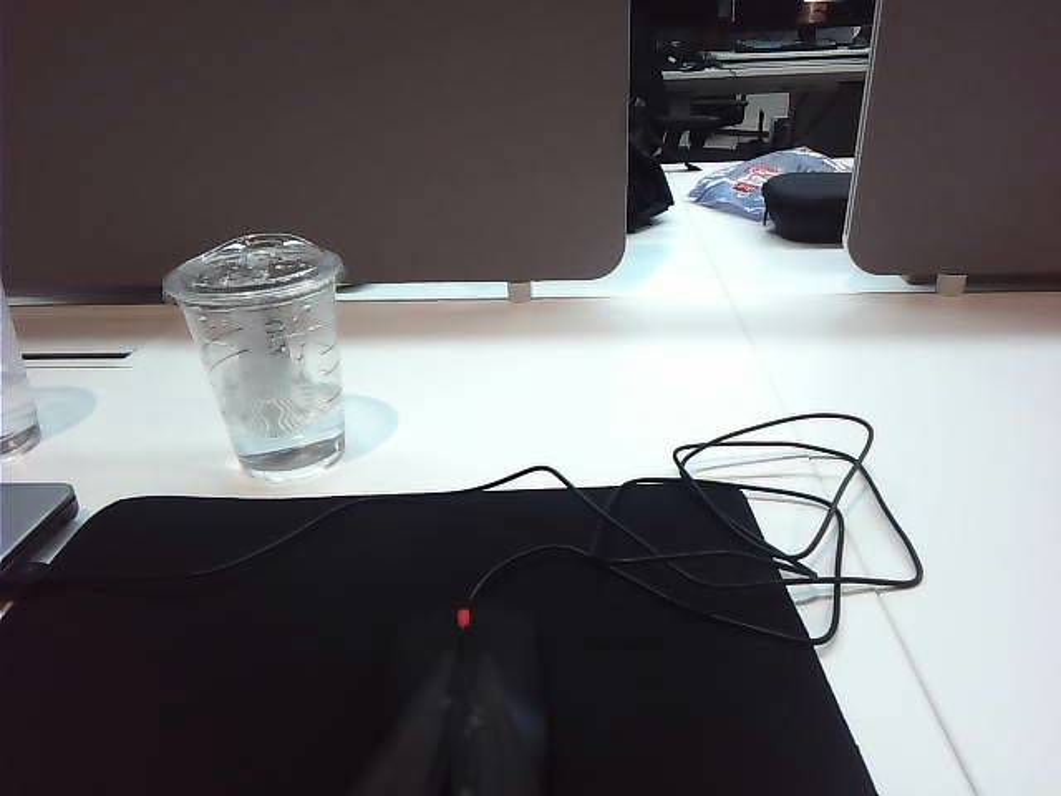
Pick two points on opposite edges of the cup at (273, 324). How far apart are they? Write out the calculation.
Physical span ≈ 14.5 cm
Edge pixels: (235, 239), (334, 461)
Span in pixels = √((334 - 235)² + (461 - 239)²) = 243 px
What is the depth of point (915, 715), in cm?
28.8
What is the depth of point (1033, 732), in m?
0.278
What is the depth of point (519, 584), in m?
0.355
